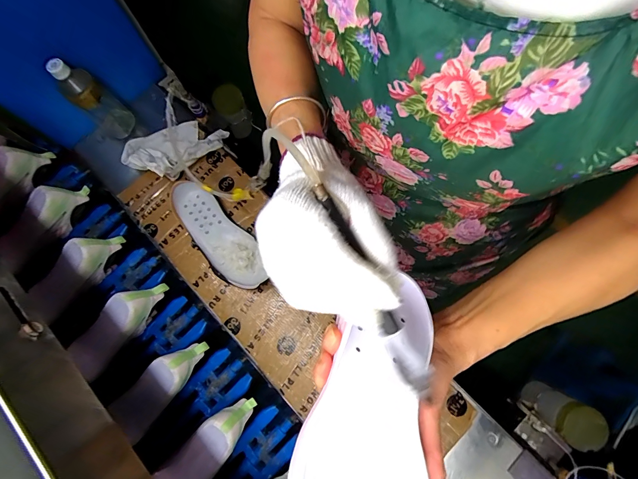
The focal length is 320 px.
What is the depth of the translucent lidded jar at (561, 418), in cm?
58.7
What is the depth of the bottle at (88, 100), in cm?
60.3
